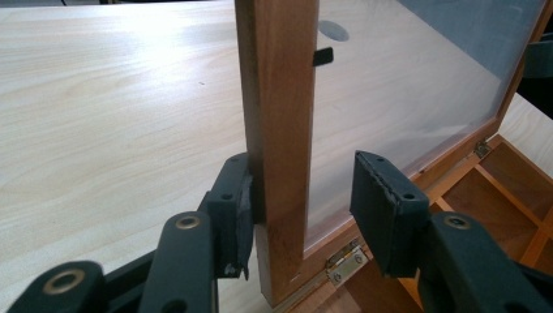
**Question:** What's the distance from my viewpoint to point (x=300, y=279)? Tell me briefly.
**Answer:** Point (x=300, y=279) sits about 116 mm away.

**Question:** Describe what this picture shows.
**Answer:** A black two-fingered gripper is positioned around the edge of the open, clear-paneled lid of a wooden box with compartments, on a light wood-grain surface.

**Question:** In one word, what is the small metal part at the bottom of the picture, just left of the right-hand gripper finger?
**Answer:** Hinge

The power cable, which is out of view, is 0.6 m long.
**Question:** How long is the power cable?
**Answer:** The power cable is 0.6 m long.

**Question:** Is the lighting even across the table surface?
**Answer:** No, there is a bright patch of glare toward the upper left.

